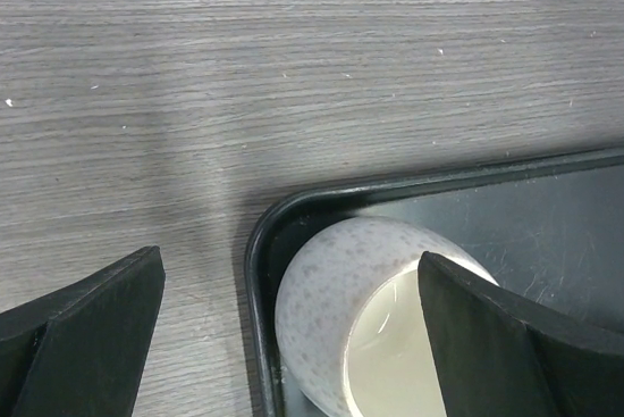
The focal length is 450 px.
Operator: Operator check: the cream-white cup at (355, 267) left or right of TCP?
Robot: I'm going with right.
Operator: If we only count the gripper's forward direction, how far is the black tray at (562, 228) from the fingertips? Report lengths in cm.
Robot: 9 centimeters in the pointing direction.
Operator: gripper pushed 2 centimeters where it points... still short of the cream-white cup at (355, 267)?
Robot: no
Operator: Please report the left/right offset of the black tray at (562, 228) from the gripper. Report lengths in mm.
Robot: That's 179 millimeters to the right.
